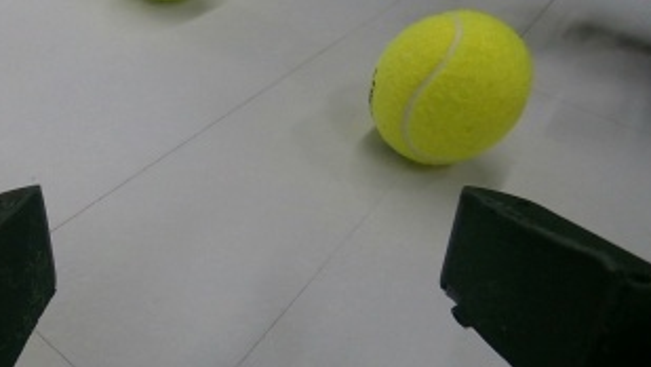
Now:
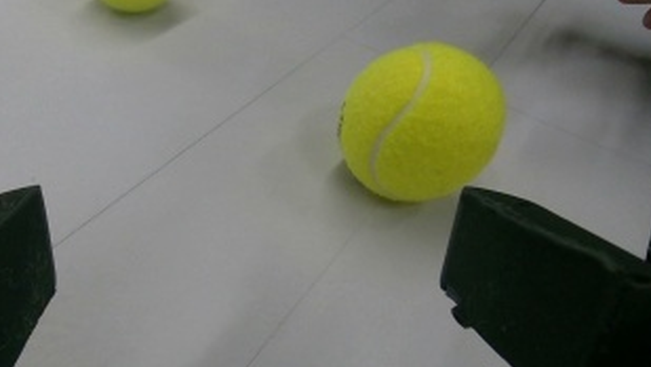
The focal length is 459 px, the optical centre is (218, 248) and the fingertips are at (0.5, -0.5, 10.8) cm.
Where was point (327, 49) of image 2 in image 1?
[350, 35]
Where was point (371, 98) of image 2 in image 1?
[405, 59]
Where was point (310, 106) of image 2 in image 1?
[337, 84]
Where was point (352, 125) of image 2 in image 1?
[385, 87]
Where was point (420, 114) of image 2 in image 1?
[452, 72]
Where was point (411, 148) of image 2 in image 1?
[444, 105]
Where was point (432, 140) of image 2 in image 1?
[464, 96]
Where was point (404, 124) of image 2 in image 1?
[437, 81]
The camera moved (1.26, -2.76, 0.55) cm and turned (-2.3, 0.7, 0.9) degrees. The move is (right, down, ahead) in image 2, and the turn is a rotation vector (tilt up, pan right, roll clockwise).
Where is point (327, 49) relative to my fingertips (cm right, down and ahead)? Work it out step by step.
Same point in image 1: (350, 35)
Lens distortion: small
With the camera's turn undone = (350, 35) rotated by (2.3, -0.7, -0.9) degrees = (343, 11)
Shift in y = 11 - 49 = -38 px
Pixels from centre = 11 - 248 = -237 px
Depth = (focal length * move down - pixels from centre * move ahead) / shift = (459 * (-2.76) - (-237) * 0.55) / (-38) = (-1266.84 - (-130.35)) / (-38) = -1136.49 / (-38) = 29.9 cm
Right of the camera = (x - centre x) * depth / focal length = (327 - 218) * 29.9 / 459 = 7.1 cm
Down from the camera = (y - centre y) * depth / focal length = (49 - 248) * 29.9 / 459 = -13.0 cm
From the fingertips = (right, down, depth) - fingertips = (7.1, -13.0, 29.9) - (0.5, -0.5, 10.8) = (6.6, -12.5, 19.1) cm
Between the fingers? no
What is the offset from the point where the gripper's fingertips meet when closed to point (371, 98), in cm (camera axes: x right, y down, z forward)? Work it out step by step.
Same point in image 1: (405, 59)
Lens distortion: small
With the camera's turn undone = (405, 59) rotated by (2.3, -0.7, -0.9) degrees = (399, 35)
Shift in y = 35 - 98 = -63 px
Pixels from centre = 35 - 248 = -213 px
Depth = (focal length * move down - pixels from centre * move ahead) / shift = (459 * (-2.76) - (-213) * 0.55) / (-63) = (-1266.84 - (-117.15)) / (-63) = -1149.69 / (-63) = 18.2 cm
Right of the camera: about 6.2 cm
Down from the camera: about -6.1 cm
From the fingertips = (right, down, depth) - fingertips = (6.2, -6.1, 18.2) - (0.5, -0.5, 10.8) = (5.7, -5.6, 7.4) cm
Between the fingers? no
